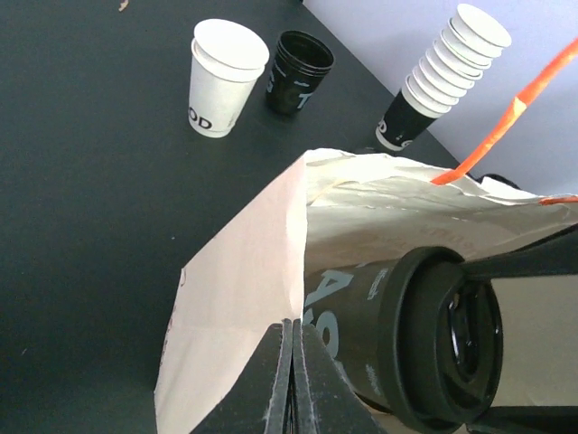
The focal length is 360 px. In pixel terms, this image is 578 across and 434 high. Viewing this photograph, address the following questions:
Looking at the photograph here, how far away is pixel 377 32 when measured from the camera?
2.551 feet

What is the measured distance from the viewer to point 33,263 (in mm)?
321

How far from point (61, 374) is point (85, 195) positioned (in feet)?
0.584

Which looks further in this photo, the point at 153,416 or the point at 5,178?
the point at 5,178

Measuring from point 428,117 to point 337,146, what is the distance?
15.2 cm

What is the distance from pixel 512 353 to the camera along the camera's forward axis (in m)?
0.185

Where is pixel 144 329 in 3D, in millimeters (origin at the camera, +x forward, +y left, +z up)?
(329, 136, -103)

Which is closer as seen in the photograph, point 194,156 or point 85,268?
point 85,268

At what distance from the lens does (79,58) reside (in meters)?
0.470

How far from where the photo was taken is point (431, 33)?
698 mm

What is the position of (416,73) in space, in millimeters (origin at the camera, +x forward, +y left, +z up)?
(543, -196, 225)

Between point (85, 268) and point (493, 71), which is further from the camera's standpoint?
point (493, 71)

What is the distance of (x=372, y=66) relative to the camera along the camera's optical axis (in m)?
0.814

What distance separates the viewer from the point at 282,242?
118 millimetres

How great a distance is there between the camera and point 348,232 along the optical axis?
216 millimetres

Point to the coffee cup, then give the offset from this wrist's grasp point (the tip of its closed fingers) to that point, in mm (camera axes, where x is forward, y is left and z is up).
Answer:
(406, 334), offset (53, -49, -16)

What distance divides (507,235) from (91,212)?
372 millimetres

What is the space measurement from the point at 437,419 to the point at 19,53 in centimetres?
57.4
